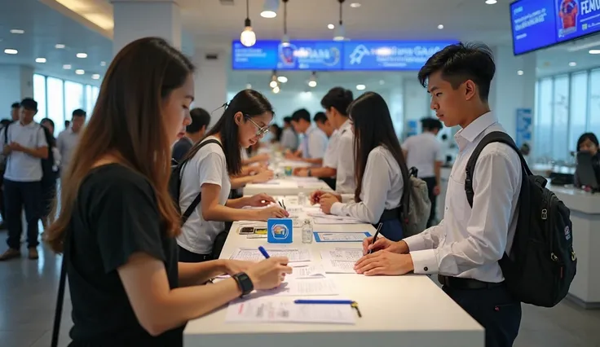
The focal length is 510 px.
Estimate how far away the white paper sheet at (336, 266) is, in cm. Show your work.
Edges: (322, 266), (354, 266)
Actual size ~ 11.9 cm
Apparent size = 354 - 322 = 32 px
Distance = focal length * actual size / apparent size = 510 * 11.9 / 32 = 189.7 cm
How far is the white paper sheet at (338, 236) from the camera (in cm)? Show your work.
Edges: (313, 235), (370, 235)
Actual size ~ 27.6 cm
Apparent size = 370 - 313 = 57 px
Distance = focal length * actual size / apparent size = 510 * 27.6 / 57 = 246.9 cm
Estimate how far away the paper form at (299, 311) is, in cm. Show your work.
Edges: (227, 309), (354, 311)
Actual size ~ 34.7 cm
Apparent size = sqrt((354 - 227)**2 + (311 - 309)**2) = 127 px
Distance = focal length * actual size / apparent size = 510 * 34.7 / 127 = 139.3 cm
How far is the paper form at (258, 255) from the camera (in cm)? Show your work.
Edges: (232, 255), (311, 255)
Actual size ~ 32.8 cm
Apparent size = 311 - 232 = 79 px
Distance = focal length * actual size / apparent size = 510 * 32.8 / 79 = 211.7 cm
